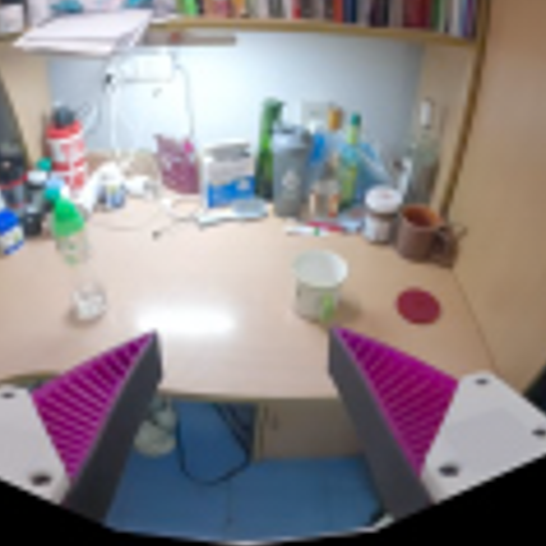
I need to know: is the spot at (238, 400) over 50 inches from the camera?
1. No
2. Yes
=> 1
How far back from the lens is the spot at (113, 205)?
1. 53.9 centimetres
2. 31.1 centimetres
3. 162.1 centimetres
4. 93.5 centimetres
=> 4
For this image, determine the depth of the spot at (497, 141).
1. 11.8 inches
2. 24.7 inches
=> 2
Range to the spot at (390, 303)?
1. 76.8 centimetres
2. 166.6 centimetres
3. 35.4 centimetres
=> 1
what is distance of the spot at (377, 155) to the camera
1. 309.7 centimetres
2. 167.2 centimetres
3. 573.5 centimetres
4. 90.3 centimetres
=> 4
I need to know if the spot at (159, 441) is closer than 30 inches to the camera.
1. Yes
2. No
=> 2
